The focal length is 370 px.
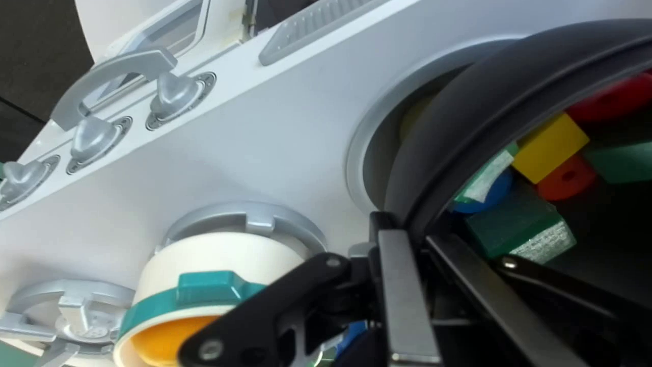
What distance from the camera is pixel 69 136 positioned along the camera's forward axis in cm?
32.3

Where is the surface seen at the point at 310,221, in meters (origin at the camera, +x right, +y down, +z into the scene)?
(-0.012, 0.026, 0.269)

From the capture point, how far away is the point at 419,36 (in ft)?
0.62

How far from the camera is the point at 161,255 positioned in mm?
230

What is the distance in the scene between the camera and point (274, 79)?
19.9cm

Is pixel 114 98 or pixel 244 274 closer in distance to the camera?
pixel 244 274

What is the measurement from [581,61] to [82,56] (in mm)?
1719

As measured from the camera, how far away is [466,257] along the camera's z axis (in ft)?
0.40

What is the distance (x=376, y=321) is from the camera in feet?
0.35

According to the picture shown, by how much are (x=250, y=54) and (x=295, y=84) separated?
6.1 centimetres

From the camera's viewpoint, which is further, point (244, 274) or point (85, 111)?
point (85, 111)

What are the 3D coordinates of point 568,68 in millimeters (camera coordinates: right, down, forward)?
(72, -35, 112)

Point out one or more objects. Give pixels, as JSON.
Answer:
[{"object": "yellow block", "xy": [550, 148]}, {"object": "orange-red disc", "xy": [566, 178]}, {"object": "dark green block", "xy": [519, 219]}]

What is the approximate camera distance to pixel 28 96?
152.1cm

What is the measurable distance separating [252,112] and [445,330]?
15.9cm

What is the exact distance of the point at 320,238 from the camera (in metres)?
0.28

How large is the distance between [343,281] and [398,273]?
0.71 inches

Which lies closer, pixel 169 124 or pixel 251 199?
pixel 169 124
